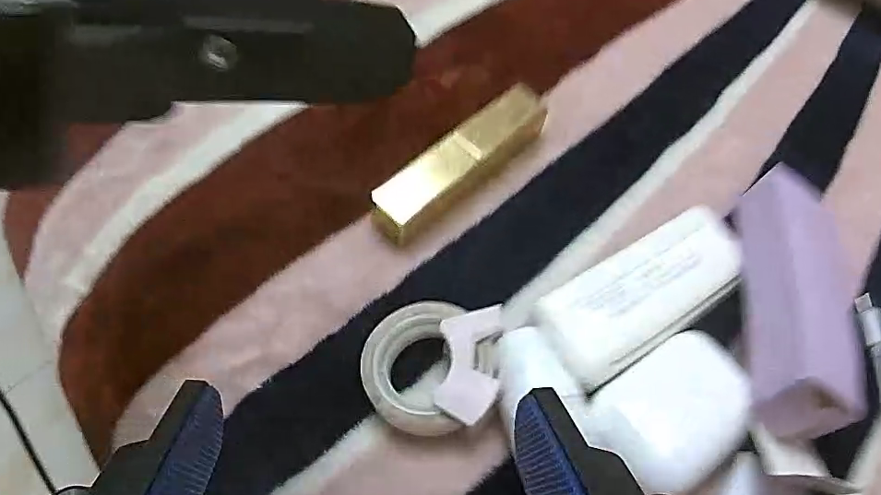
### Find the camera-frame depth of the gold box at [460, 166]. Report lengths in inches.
8

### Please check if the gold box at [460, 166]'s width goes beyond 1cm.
Yes.

